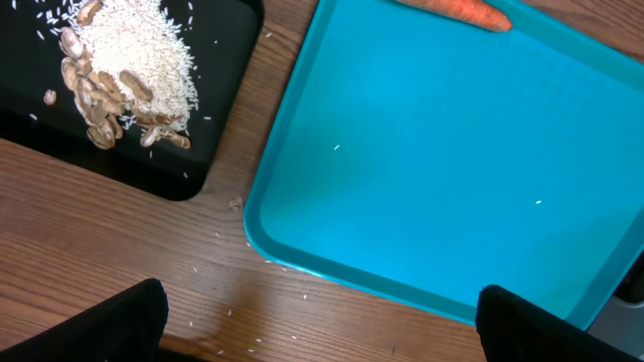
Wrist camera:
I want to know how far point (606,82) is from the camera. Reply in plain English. Around 31.2 centimeters.
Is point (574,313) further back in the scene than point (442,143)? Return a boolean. true
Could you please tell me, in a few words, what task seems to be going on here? Moving food items between trays
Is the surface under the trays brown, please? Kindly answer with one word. Yes
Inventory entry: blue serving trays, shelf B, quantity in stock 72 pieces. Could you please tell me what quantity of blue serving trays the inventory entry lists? 72 pieces
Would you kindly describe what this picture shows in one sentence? A wooden surface holds a black tray with white rice-like grains and brown pieces, next to a blue tray with a carrot at its top edge, while two dark gripper fingers show at the bottom.
